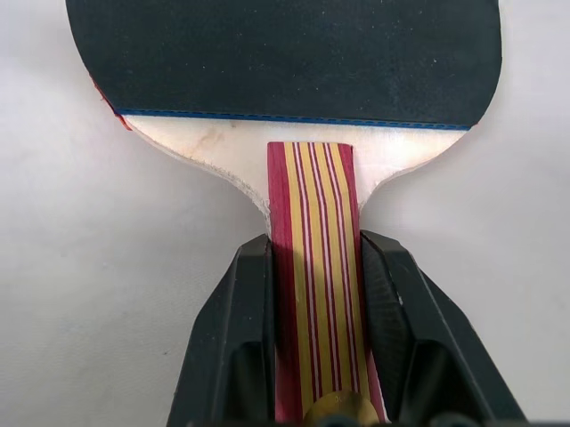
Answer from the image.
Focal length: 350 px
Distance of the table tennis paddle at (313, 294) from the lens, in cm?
8.0 centimetres.
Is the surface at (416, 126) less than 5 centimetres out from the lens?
No.
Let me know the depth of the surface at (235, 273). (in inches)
2.8 inches.
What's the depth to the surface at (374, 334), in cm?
7.6 centimetres.
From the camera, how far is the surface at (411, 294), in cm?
6.7 centimetres.
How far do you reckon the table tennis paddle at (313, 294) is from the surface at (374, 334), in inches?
0.6 inches.
